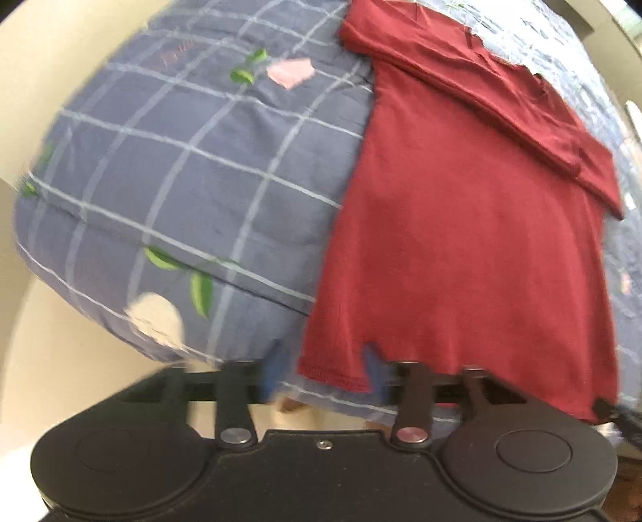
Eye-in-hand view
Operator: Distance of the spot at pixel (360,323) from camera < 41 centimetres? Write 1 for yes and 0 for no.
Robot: 1
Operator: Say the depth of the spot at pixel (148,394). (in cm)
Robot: 7.8 centimetres
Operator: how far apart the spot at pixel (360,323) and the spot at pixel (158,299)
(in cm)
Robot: 14.2 centimetres
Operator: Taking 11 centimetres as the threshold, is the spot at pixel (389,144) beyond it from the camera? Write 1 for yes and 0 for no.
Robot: 1
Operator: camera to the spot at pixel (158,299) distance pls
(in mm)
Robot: 187 millimetres
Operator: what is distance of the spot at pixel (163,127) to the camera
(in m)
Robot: 0.202 metres
